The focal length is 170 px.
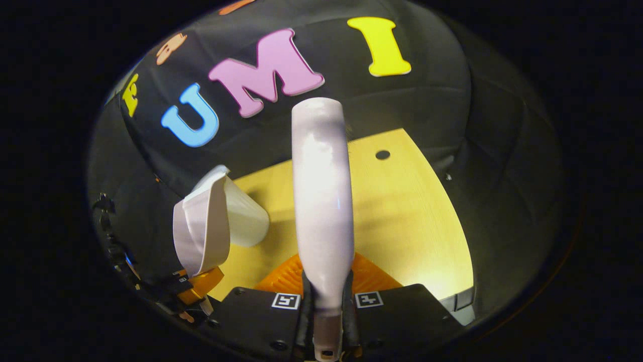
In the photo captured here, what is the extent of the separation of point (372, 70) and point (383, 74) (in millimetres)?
33

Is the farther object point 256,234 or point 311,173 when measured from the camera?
point 256,234

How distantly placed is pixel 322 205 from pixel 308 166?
0.028 metres

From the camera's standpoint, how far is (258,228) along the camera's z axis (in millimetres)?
398

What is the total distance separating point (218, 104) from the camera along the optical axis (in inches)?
15.63

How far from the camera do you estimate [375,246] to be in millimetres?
306

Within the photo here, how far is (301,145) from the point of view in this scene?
10.1cm

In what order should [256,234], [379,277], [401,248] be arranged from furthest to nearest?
[256,234], [401,248], [379,277]

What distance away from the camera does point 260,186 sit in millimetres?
577

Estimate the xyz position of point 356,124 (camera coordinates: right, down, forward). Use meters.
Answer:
(0.115, -0.232, 0.505)

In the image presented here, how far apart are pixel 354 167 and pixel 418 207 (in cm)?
23.5

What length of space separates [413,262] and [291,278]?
0.269m

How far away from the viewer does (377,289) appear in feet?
0.226

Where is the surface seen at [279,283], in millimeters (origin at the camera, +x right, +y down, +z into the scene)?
(-26, 69, 79)

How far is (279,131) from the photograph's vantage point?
0.510 metres

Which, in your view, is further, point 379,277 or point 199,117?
point 199,117

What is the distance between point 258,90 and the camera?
38.3 cm

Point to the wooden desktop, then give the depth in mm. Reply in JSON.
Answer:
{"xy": [401, 210], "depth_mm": 327}
